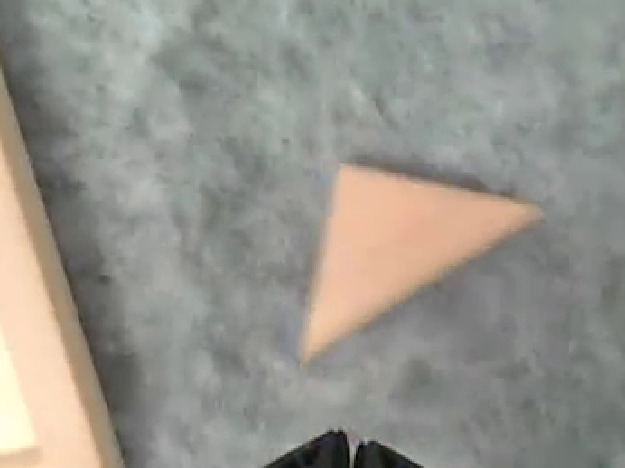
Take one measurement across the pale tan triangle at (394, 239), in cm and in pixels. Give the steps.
Real span ≈ 2.5 cm
Edges: (348, 163), (422, 285)
Span in pixels = sqrt((422 - 348)^2 + (285 - 163)^2) = 143 px
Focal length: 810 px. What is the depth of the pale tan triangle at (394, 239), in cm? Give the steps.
Distance from the camera = focal length * real span / span in pixels = 810 * 2.5 / 143 = 14.2 cm
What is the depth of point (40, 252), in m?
0.140
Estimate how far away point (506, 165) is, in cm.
14.5
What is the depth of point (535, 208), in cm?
14.6
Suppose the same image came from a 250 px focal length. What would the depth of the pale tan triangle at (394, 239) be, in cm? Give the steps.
Distance from the camera = focal length * real span / span in pixels = 250 * 2.5 / 143 = 4.4 cm
